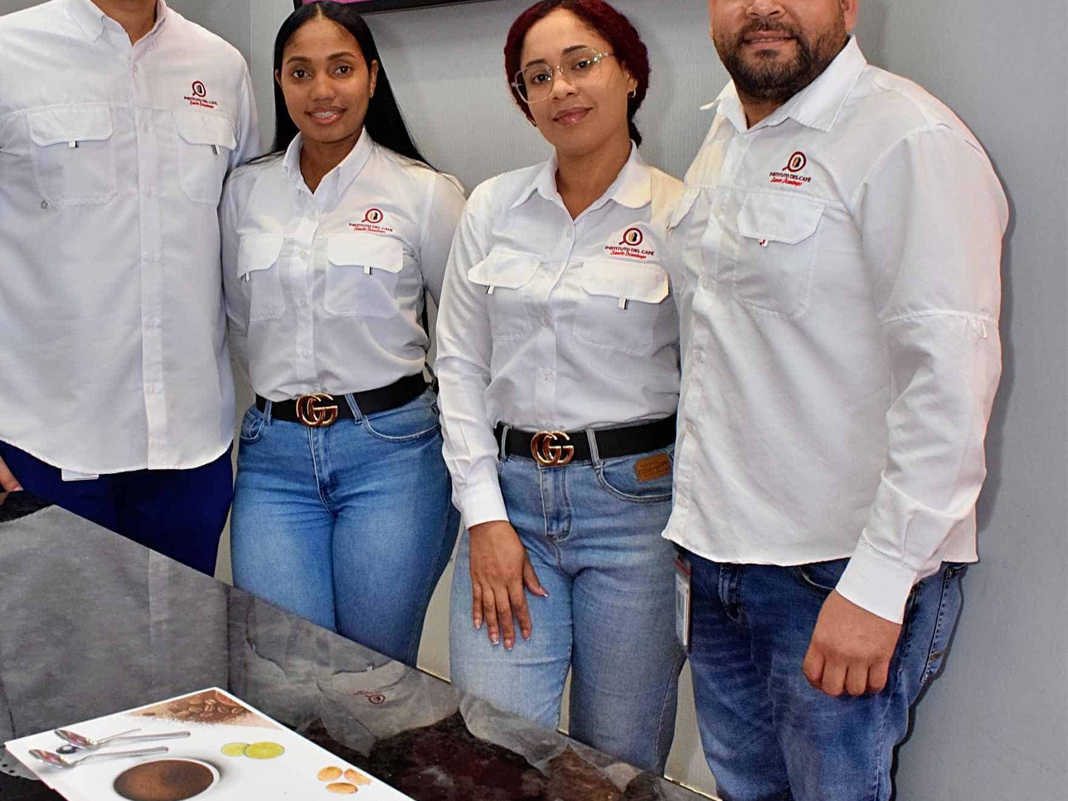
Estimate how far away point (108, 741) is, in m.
1.299
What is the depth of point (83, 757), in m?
1.253
